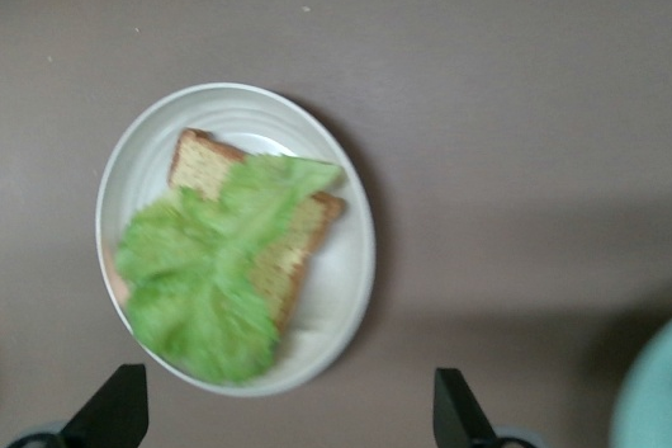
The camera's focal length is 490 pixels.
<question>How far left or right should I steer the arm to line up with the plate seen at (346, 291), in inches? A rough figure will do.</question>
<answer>Right: 1in</answer>
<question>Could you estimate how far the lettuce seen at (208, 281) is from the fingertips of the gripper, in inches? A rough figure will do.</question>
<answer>6in</answer>
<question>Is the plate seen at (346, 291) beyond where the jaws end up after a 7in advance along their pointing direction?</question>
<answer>No</answer>
